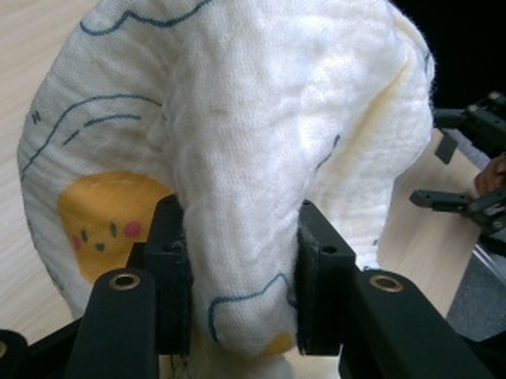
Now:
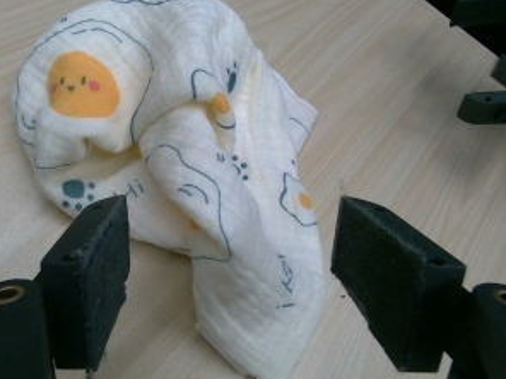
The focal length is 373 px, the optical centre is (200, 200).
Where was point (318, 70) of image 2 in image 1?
hidden
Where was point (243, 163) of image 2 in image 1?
hidden
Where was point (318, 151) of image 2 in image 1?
hidden
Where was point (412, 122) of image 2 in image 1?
hidden
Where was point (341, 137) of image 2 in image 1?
hidden
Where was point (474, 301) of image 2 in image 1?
on the gripper
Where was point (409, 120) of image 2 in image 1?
hidden
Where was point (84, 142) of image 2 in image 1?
hidden
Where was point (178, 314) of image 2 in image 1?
hidden
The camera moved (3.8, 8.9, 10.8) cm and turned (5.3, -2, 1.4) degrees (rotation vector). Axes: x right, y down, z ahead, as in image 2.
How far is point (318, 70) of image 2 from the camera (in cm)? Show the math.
Same point in image 1: hidden, so can't triangulate
Estimated depth ≈ 26.5 cm
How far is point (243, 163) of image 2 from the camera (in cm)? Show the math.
Same point in image 1: hidden, so can't triangulate
Estimated depth ≈ 18.9 cm
